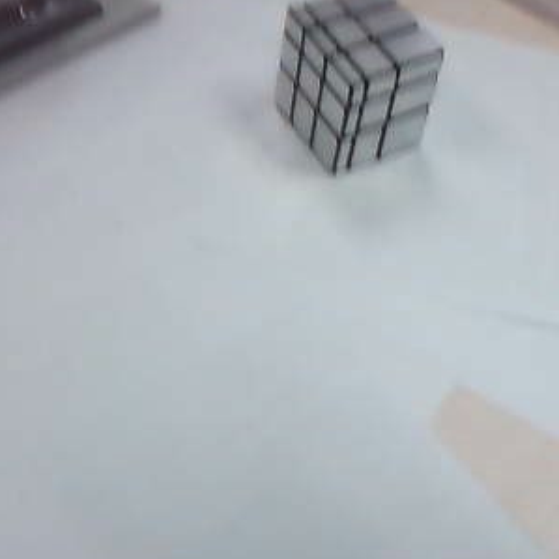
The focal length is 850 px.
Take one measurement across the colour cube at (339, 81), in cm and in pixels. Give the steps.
Physical span ≈ 9.1 cm
Endpoints: (276, 102), (439, 48)
Apparent span = √((439 − 276)² + (102 − 48)²) = 172 px
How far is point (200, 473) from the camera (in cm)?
34.8
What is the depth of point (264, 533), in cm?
34.0
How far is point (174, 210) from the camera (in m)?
0.412
